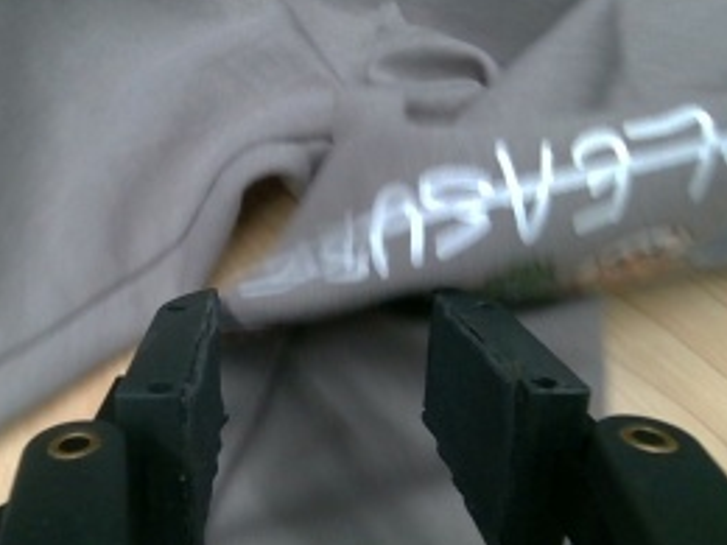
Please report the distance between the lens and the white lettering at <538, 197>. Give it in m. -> 0.110 m
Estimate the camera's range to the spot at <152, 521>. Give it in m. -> 0.067 m
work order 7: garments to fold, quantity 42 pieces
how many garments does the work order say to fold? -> the work order says to fold 42 pieces.
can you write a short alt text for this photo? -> a blurry close-up of a robot gripper over a crumpled grey garment with white lettering.
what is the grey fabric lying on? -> the grey fabric is lying on a light wooden surface.
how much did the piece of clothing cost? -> can't tell from the photo
